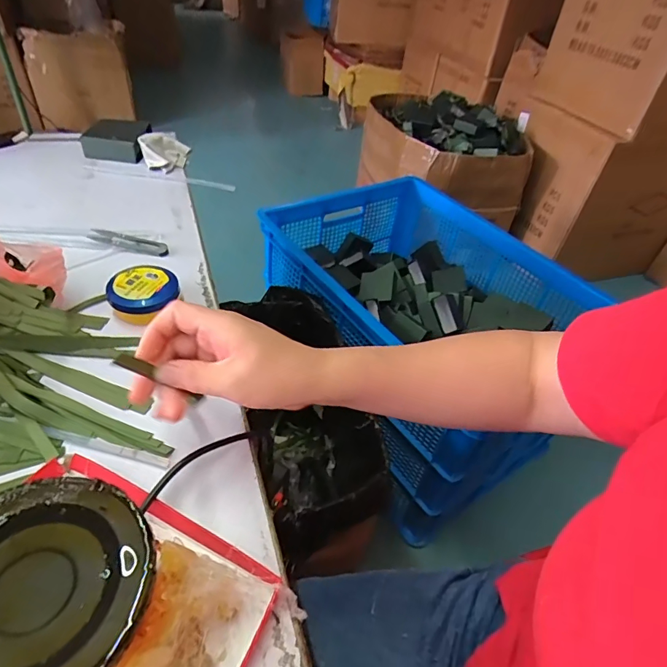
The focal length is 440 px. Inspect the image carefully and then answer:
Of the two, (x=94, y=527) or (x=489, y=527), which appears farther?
(x=489, y=527)

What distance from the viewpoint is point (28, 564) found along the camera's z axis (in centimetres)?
23.4

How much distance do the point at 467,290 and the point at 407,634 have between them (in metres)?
0.970

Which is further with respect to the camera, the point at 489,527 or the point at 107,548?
the point at 489,527

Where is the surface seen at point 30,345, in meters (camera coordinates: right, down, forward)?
(-0.295, 0.012, 0.426)

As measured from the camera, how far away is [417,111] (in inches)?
69.34

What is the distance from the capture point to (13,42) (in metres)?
1.988

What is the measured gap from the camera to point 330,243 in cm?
130.6

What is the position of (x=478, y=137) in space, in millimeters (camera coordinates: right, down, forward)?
(544, -736, 1648)

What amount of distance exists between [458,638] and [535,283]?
0.928 meters

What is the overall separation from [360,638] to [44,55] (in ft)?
8.908

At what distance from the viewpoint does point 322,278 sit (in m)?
0.955

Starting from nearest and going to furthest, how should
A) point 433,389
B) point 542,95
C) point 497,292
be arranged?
point 433,389, point 497,292, point 542,95

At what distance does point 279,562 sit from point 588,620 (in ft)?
0.637

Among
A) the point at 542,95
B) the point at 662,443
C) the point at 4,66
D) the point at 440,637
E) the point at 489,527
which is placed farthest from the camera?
the point at 4,66

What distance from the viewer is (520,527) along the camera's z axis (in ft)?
3.575

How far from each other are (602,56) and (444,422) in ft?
5.962

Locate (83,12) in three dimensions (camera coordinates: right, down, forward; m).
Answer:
(-1.162, -1.493, 2.039)

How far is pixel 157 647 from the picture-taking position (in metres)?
0.227

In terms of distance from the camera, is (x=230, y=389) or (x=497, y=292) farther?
(x=497, y=292)

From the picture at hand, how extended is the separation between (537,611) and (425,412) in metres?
0.152

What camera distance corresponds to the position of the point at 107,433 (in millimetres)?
372

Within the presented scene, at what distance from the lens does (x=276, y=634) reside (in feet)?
0.931
